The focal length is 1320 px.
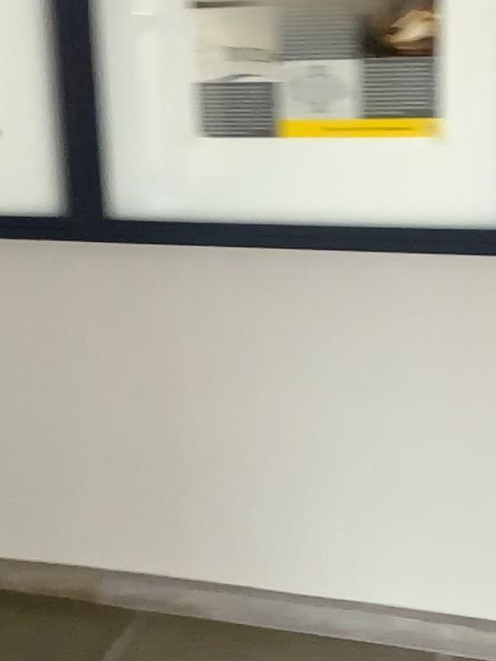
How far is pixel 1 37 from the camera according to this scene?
281 cm

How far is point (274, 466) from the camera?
2919 mm

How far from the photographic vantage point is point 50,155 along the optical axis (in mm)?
2834

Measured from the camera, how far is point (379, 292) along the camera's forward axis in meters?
2.74

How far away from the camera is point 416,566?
9.46 feet

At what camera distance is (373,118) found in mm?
2609

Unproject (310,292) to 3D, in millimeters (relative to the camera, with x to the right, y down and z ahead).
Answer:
(133, -80, 2788)

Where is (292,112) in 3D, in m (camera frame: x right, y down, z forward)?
(0.09, -0.44, 2.65)

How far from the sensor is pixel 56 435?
3.06m

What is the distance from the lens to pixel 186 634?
2.95 m

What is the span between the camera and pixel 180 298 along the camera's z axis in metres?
2.88
